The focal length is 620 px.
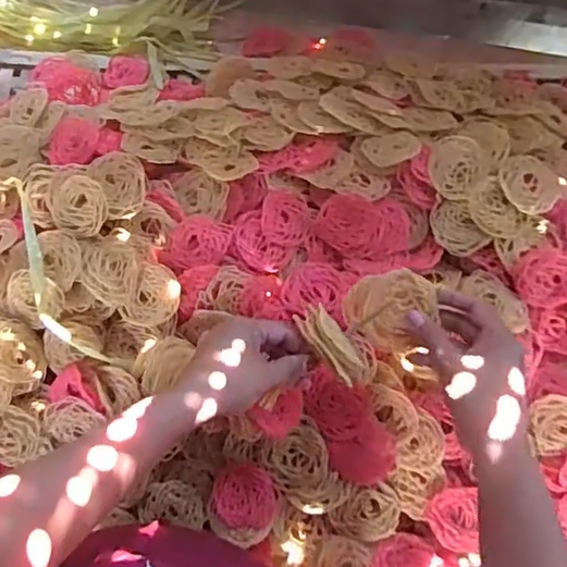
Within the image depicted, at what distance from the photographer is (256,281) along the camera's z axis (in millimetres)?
656

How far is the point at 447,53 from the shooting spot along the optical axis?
3.037ft

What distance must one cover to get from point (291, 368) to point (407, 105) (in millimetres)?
404

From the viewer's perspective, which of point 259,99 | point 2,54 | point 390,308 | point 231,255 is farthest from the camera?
point 2,54

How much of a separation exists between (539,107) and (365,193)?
318 mm

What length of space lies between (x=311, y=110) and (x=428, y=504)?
430mm

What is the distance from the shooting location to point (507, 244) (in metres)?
0.703

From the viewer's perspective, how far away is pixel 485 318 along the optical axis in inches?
21.96

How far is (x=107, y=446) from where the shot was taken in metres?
0.446

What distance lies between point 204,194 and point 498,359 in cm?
32.3

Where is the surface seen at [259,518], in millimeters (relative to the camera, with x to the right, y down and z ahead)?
(-28, 231, 652)

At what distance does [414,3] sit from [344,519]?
708 millimetres

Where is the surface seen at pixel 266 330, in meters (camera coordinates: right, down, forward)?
(-0.017, 0.038, 0.541)

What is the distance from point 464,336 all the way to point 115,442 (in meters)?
0.306

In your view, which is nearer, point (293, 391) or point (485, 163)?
point (293, 391)

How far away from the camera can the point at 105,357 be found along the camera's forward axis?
63.9 centimetres

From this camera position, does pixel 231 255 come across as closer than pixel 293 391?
No

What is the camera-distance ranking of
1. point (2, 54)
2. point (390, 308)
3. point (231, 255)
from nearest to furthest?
point (390, 308), point (231, 255), point (2, 54)

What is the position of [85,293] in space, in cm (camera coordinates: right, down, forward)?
(-20.7, 1.0, 63.1)

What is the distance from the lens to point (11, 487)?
1.357ft

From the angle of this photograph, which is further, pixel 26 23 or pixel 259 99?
pixel 26 23

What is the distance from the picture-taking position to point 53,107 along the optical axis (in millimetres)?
702

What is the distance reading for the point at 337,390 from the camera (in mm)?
665
